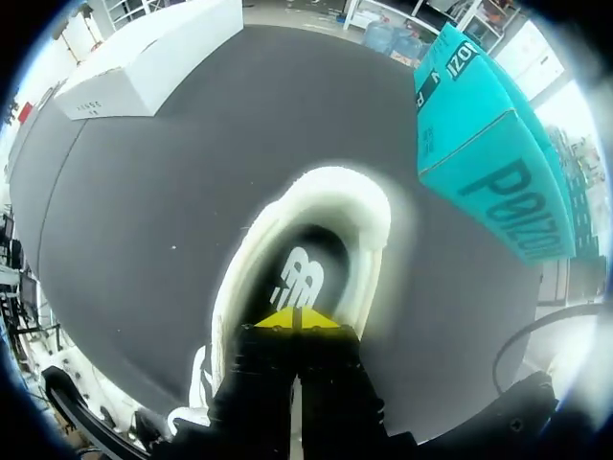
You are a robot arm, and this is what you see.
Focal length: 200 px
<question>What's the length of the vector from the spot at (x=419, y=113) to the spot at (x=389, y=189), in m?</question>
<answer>0.156 m</answer>
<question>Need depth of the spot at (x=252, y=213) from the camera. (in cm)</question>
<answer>18.4 cm</answer>
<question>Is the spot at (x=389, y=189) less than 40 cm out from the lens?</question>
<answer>yep</answer>
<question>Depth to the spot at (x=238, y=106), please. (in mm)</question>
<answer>205 mm</answer>
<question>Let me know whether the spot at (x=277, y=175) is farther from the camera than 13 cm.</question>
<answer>yep</answer>
